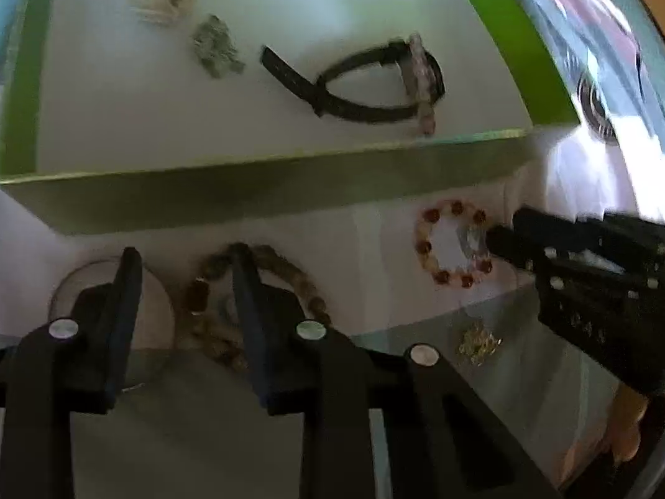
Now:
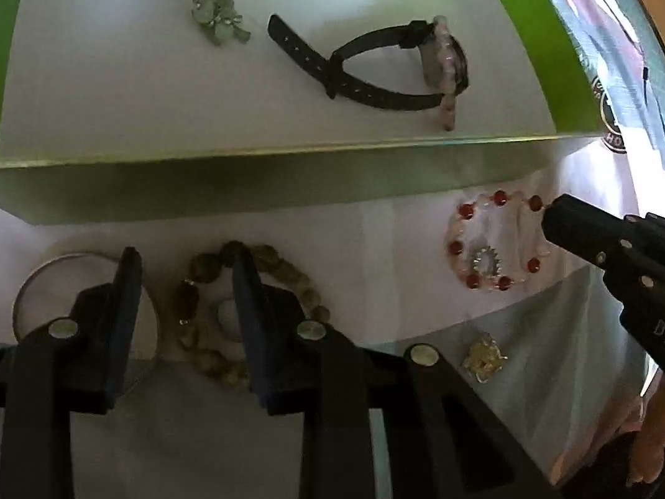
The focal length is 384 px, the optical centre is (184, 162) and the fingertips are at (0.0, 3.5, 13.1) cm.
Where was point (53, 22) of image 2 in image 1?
[74, 59]
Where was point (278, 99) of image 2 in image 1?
[271, 120]
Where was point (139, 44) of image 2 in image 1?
[149, 78]
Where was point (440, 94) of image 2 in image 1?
[415, 106]
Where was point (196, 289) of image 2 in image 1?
[206, 285]
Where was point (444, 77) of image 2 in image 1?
[419, 90]
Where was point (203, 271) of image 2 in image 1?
[211, 270]
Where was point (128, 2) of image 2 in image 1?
[138, 41]
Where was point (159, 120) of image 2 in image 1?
[169, 142]
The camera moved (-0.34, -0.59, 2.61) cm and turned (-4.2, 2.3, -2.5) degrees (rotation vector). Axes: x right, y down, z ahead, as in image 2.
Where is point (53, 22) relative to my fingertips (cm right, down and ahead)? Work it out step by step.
Same point in image 1: (74, 59)
Lens distortion: too large to triangulate
Depth ~ 17.1 cm
Right of the camera ~ -6.4 cm
Down from the camera ~ -6.8 cm
Offset = (right, down, depth) - fingertips = (-6.4, -6.8, 17.1) - (0.0, 3.5, 13.1) = (-6.4, -10.3, 4.0) cm
If I closed now, would that point be between the fingertips? no
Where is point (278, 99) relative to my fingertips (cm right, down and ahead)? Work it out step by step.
Same point in image 1: (271, 120)
Lens distortion: small
Corrected for the turn = (271, 120) rotated by (4.2, -2.3, 2.5) degrees = (258, 95)
Disparity in x = 258 - 278 = -20 px
Pixels from centre = 258 - 184 = 74 px
Depth = (focal length * move right - pixels from centre * move ahead) / disparity = (384 * (-0.34) - 74 * 2.61) / (-20) = (-130.56 - 193.14) / (-20) = -323.7 / (-20) = 16.2 cm
Right of the camera = (x - centre x) * depth / focal length = (278 - 184) * 16.2 / 384 = 4.0 cm
Down from the camera = (y - centre y) * depth / focal length = (99 - 162) * 16.2 / 384 = -2.7 cm
Offset = (right, down, depth) - fingertips = (4.0, -2.7, 16.2) - (0.0, 3.5, 13.1) = (4.0, -6.2, 3.1) cm
If I closed now, would that point be between the fingertips? no
